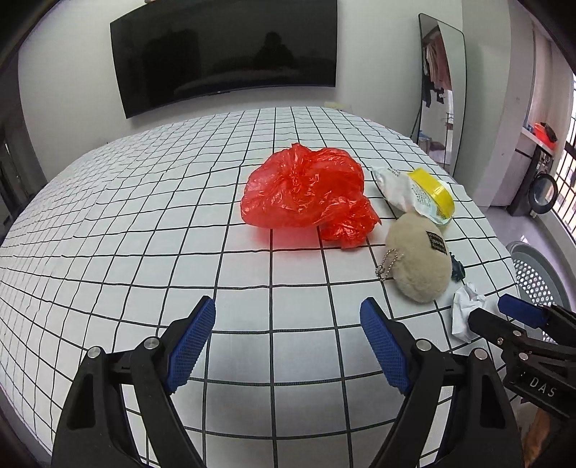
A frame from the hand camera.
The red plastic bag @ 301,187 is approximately 4 in in width.
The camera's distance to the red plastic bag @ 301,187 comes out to 7 in.
